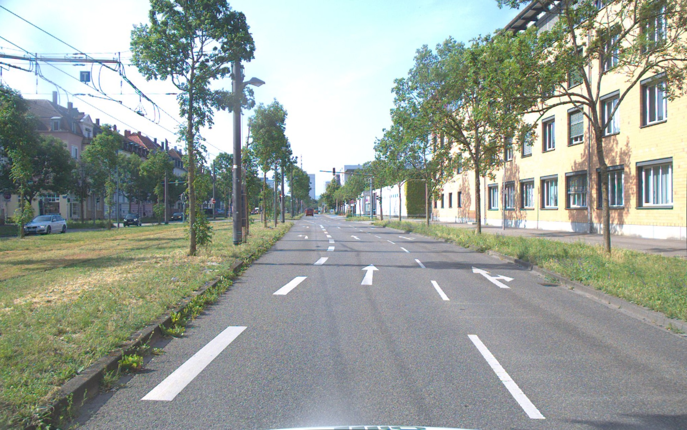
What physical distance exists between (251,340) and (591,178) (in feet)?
92.5

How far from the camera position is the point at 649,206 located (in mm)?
26231

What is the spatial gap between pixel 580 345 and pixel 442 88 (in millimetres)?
23041

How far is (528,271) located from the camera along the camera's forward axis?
633 inches

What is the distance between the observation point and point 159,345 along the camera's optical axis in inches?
264

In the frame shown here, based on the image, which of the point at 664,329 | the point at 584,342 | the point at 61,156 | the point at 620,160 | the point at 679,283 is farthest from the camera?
the point at 61,156

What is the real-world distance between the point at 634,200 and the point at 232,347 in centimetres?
2519

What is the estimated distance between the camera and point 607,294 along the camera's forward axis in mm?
10895

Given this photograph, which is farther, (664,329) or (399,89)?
(399,89)

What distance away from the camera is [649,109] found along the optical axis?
26.5 meters

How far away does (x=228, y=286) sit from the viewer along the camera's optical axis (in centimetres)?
1141

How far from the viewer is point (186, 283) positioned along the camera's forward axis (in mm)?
11198

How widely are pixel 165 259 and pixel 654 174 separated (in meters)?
21.7

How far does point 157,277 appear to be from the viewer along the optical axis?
1188cm

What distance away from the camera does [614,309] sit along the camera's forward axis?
32.2 ft

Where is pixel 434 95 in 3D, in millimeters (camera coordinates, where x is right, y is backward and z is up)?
(4331, -29411, 5647)

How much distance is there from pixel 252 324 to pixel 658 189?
2394 cm

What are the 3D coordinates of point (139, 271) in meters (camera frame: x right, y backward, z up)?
(-4.78, -13.17, -1.30)

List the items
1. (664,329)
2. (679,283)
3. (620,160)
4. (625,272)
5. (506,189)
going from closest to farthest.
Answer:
(664,329) < (679,283) < (625,272) < (620,160) < (506,189)

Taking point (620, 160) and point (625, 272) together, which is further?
point (620, 160)

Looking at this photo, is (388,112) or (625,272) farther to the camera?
(388,112)

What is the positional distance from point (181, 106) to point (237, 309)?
8.83 m

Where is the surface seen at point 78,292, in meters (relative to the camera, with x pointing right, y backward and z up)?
(-4.66, -9.95, -1.33)
